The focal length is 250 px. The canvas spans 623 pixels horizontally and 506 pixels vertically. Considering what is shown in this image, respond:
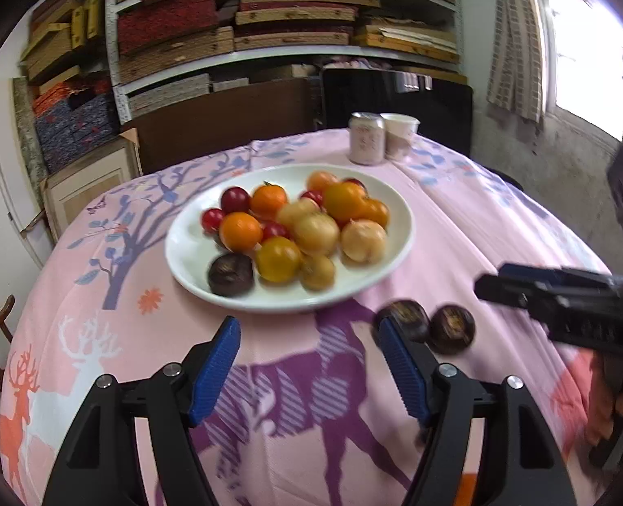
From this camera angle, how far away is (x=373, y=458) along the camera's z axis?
4.30 inches

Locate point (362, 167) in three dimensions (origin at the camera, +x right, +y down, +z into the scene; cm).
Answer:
(9.1, -15.1, 42.1)

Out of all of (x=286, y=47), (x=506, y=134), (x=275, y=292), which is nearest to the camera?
(x=275, y=292)

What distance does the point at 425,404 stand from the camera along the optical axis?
0.203 feet

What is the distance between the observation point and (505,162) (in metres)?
1.118

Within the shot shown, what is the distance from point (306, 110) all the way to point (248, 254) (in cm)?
105.0

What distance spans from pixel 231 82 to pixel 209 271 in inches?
43.63

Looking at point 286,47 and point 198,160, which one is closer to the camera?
point 198,160

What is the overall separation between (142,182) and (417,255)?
0.547 metres

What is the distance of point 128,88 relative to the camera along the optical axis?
706 mm

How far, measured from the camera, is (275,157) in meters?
0.468

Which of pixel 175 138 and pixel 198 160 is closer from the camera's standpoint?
pixel 198 160

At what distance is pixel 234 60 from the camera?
819 mm

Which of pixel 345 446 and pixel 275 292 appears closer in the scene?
pixel 345 446

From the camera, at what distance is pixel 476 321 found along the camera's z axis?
17.4 centimetres

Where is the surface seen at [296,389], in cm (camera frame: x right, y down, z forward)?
(-1.0, 9.1, 14.9)

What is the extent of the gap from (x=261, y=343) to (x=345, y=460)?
104 mm

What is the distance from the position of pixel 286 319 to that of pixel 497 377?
0.176 meters

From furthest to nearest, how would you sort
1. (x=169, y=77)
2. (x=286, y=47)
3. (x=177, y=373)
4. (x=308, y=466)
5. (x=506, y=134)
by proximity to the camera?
(x=506, y=134), (x=286, y=47), (x=169, y=77), (x=308, y=466), (x=177, y=373)

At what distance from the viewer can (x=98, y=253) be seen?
27.5 centimetres

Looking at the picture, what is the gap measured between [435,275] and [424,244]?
0.047 metres

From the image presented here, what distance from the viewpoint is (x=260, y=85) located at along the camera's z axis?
91.2 centimetres

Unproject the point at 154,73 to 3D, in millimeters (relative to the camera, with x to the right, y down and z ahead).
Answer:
(-678, -789, 718)
